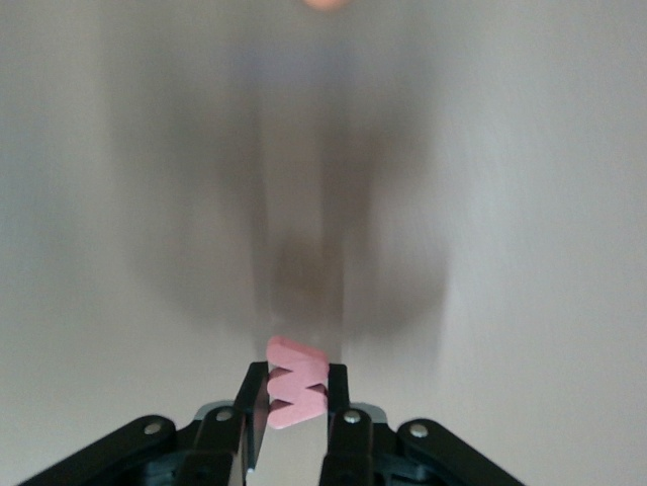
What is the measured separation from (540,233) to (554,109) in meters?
0.05

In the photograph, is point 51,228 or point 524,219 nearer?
point 524,219

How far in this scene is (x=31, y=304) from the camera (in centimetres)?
18.7

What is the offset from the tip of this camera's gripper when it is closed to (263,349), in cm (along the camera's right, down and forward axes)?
(-1.8, -1.1, 1.7)

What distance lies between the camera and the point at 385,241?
163 mm

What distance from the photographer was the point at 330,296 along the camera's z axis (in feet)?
0.56

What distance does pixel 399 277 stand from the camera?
166mm

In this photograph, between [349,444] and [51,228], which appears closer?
[349,444]

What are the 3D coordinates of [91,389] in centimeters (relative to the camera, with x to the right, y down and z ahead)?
(-11.8, 7.3, 19.5)

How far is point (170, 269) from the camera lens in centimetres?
17.5

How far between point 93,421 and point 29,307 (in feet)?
0.22

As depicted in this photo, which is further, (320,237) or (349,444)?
(320,237)

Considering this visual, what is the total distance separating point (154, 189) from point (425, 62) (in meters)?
0.12

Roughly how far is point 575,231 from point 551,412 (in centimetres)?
8.3

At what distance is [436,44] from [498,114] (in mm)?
35

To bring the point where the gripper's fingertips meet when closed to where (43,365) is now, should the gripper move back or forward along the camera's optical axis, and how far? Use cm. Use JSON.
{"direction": "forward", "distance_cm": 3.1}

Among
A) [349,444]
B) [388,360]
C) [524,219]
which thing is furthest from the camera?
[388,360]

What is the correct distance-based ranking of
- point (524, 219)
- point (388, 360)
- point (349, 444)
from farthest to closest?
point (388, 360), point (524, 219), point (349, 444)

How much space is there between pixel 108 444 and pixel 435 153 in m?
0.14

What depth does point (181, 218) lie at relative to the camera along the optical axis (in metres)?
0.17

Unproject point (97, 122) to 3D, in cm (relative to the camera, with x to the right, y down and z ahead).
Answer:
(-9.6, -5.1, 16.3)

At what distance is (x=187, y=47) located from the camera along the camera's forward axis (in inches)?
5.99

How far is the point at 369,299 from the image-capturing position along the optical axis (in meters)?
0.17

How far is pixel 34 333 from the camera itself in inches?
7.50

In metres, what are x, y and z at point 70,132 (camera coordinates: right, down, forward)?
(-0.109, -0.048, 0.165)

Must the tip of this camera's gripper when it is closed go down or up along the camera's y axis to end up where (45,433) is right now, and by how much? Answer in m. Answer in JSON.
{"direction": "down", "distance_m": 0.040}

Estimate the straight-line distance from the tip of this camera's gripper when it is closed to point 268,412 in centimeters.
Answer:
1.7
